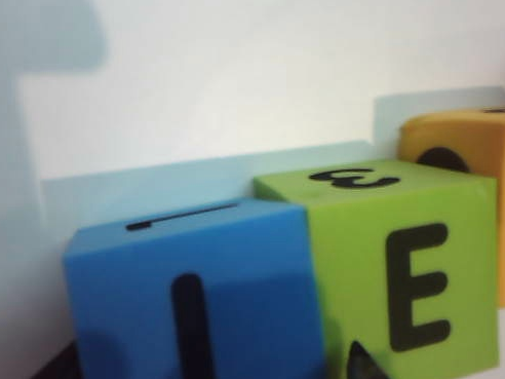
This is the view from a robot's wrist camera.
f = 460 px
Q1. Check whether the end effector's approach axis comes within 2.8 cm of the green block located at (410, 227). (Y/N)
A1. N

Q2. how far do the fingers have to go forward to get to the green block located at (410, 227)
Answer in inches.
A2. 1.0 in

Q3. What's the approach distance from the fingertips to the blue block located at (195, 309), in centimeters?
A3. 0.5 cm

